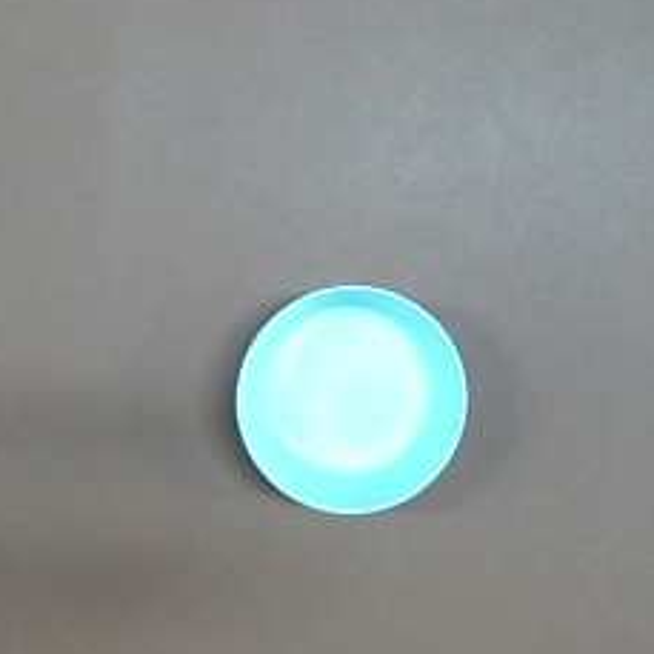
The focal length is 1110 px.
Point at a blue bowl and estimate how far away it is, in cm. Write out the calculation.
Location: (349, 378)
Edge pixels: (238, 399), (466, 399)
Size in pixels = 466 - 238 = 228 px
Actual size ≈ 12.1 cm
Depth = focal length × actual size / size in pixels = 1110 × 12.1 / 228 = 58.9 cm
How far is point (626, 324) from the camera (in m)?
0.605
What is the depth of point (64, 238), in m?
0.604
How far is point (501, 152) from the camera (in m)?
0.590
